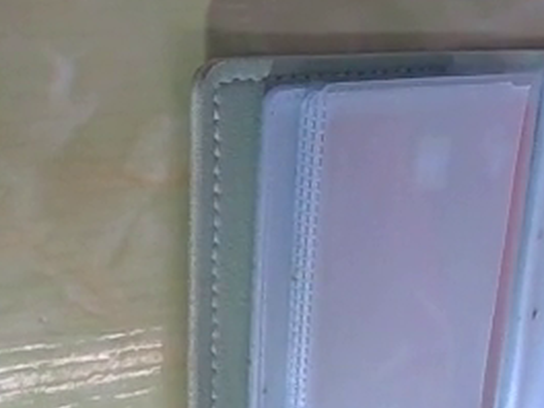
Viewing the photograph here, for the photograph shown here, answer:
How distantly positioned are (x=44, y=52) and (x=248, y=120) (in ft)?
0.11

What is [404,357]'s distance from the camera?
164 millimetres

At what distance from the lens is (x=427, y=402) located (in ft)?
0.56

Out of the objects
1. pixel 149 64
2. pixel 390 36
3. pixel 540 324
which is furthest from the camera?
pixel 540 324

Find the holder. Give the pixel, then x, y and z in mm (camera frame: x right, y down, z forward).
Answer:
[231,266], at (-7, 11, 142)

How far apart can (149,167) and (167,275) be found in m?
0.02

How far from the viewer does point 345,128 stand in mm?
141

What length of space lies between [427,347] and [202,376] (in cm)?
4.9

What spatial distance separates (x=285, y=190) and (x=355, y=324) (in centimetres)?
3.2

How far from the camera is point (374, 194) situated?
0.485 feet

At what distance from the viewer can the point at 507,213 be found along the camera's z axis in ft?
0.56

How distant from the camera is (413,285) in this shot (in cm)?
16.0

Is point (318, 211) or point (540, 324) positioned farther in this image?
point (540, 324)

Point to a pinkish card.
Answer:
(409, 266)

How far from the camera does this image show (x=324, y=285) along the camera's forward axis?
0.15m

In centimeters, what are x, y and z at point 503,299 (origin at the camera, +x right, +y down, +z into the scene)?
(5.1, 2.1, 17.7)

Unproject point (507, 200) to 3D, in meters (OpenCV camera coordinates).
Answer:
(0.050, -0.001, 0.168)

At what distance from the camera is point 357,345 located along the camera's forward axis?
0.513 feet

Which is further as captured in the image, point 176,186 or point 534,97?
point 534,97
